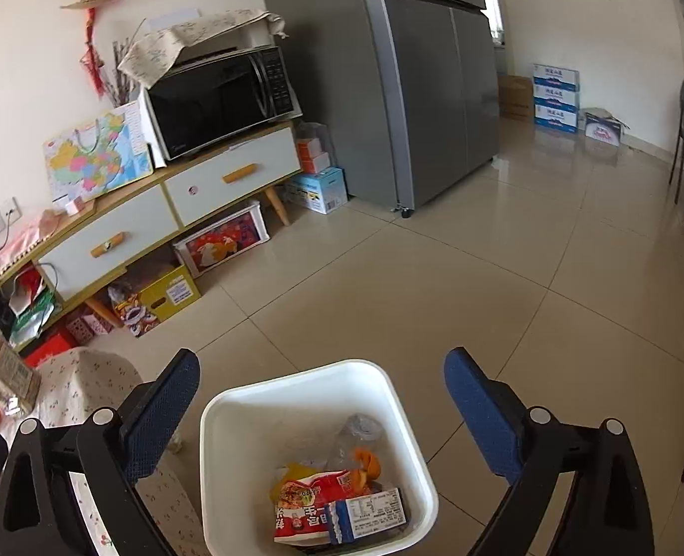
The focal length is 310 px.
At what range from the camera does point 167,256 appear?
1021mm

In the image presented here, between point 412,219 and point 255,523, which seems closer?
point 255,523

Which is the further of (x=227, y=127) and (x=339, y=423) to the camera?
(x=227, y=127)

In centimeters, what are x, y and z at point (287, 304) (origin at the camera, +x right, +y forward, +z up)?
(-14.7, 83.1, -7.3)

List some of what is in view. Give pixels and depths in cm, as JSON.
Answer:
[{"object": "red snack wrapper", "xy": [309, 504], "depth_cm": 31.1}, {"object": "blue-white packet", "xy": [366, 513], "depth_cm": 28.5}]

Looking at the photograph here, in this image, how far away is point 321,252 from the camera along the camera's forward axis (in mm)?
997

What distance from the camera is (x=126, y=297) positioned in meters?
0.797

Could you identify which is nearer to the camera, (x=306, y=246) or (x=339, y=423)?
(x=339, y=423)

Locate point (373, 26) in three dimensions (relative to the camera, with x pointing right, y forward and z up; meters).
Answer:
(0.106, 0.670, 0.730)

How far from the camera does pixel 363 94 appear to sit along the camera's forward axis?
2.837 ft

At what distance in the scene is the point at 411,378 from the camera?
0.599m

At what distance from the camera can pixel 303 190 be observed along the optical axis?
121.4 cm

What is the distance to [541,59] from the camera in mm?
1762

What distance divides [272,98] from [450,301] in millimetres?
801

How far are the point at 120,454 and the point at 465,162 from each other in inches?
53.31

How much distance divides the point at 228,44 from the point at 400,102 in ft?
1.908

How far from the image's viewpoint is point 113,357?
440 millimetres

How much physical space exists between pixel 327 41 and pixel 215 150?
535mm
